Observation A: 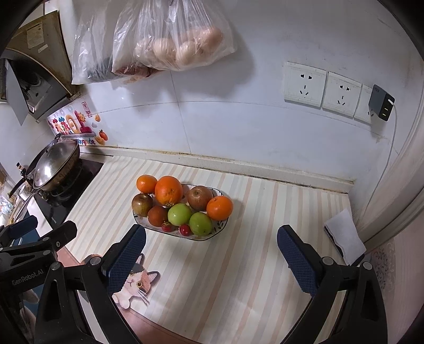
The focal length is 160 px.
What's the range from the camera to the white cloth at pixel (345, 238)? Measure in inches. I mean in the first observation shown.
11.8 in
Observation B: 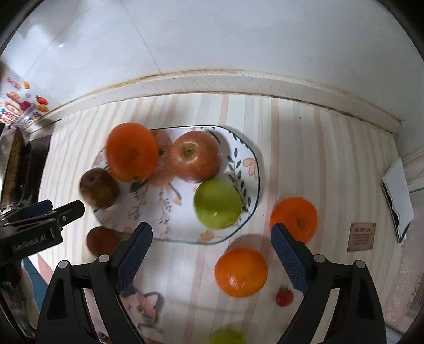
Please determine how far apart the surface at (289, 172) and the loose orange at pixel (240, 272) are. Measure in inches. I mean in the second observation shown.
6.0 in
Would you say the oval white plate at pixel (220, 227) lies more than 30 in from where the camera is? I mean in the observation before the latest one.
no
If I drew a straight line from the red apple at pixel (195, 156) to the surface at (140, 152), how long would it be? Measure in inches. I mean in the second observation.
2.8 in
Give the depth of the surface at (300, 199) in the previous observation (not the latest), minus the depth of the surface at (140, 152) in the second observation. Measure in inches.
9.4 in
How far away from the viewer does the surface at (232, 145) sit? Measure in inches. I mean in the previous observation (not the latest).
18.0 in
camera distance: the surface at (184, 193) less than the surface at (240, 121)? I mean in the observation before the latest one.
no
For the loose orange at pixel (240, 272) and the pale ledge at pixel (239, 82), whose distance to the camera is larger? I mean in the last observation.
the pale ledge
